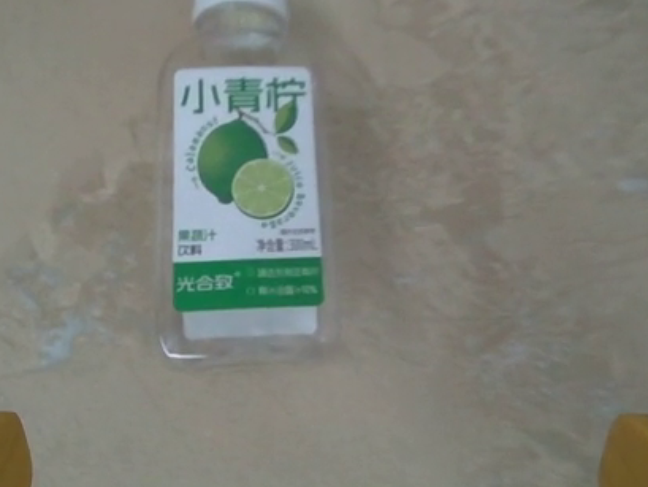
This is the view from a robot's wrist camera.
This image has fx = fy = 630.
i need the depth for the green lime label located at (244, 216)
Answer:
I'd estimate 222 millimetres.
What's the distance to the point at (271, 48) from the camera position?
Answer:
Its depth is about 262 millimetres.
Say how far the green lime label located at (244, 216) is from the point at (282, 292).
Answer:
Around 31 millimetres, point to point.
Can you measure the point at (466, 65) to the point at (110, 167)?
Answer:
Just about 170 millimetres.
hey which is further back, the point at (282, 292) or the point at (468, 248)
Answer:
Probably the point at (468, 248).
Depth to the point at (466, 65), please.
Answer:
Maybe 294 millimetres.
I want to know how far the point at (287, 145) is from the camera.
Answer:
I'd say 231 millimetres.
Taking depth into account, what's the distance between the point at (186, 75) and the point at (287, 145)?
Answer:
~47 millimetres
